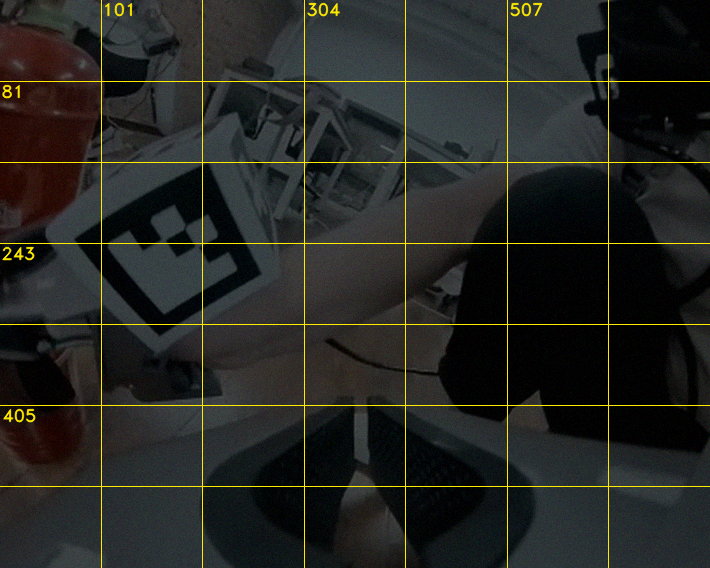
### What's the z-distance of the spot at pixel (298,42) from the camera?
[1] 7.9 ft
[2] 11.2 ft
1

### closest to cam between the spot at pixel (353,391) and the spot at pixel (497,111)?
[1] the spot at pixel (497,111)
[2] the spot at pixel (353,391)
2

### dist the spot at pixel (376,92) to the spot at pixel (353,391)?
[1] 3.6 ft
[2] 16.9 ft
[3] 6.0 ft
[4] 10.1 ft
4

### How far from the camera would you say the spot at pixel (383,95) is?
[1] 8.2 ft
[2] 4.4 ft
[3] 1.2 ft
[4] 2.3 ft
1

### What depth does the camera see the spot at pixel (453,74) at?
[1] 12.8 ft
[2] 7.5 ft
2

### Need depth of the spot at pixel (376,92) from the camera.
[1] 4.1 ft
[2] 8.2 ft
2

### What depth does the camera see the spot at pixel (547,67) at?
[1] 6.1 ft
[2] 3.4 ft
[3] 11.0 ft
1

